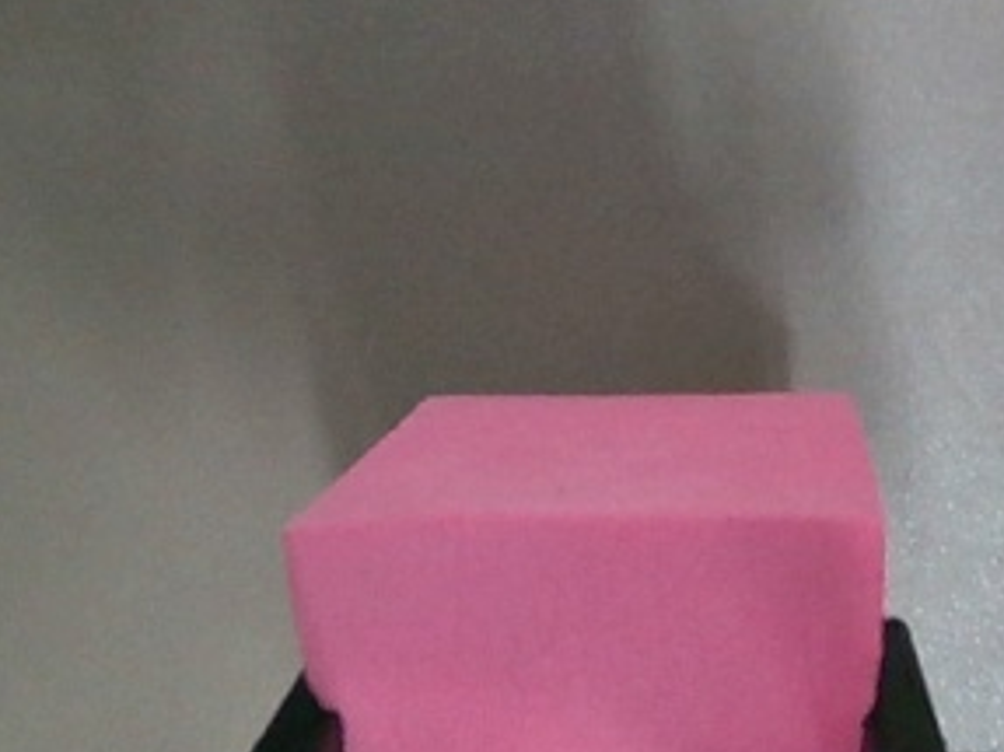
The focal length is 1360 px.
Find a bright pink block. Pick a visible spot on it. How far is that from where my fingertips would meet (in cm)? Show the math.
Where the fingertips would meet: at (618, 677), depth ≈ 16.4 cm
Bright pink block: at (585, 617), depth ≈ 12.8 cm
Ahead = object depth − fingertip depth = 12.8 − 16.4 = -3.6 cm
Right of the fingertips ≈ -0.1 cm
Down from the fingertips ≈ -1.9 cm
Total distance = √(ahead² + right² + down²) = √((-3.6)² + (-0.1)² + (-1.9)²) = 4.1 cm
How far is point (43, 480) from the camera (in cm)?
21.5
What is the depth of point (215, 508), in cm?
21.5
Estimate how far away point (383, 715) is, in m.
0.130
